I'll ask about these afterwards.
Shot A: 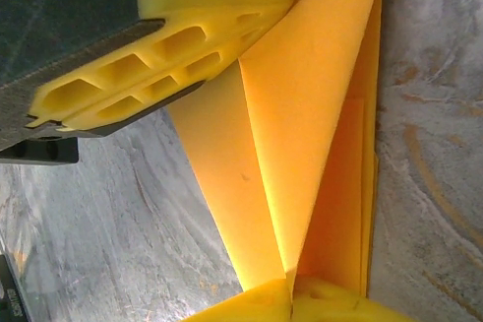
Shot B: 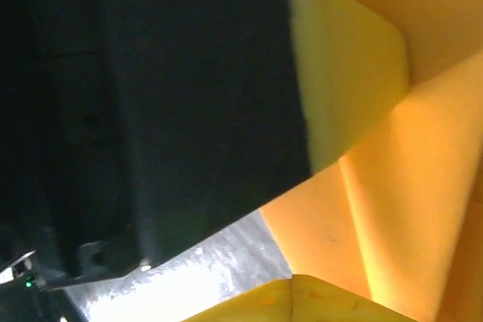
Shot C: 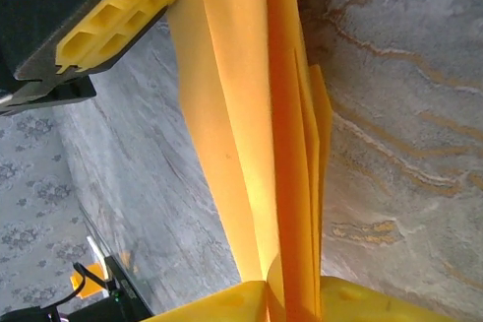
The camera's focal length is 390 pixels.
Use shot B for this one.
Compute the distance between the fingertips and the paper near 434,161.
47 millimetres
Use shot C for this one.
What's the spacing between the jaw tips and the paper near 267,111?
45 millimetres
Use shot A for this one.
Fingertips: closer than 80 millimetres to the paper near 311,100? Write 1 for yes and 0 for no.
1
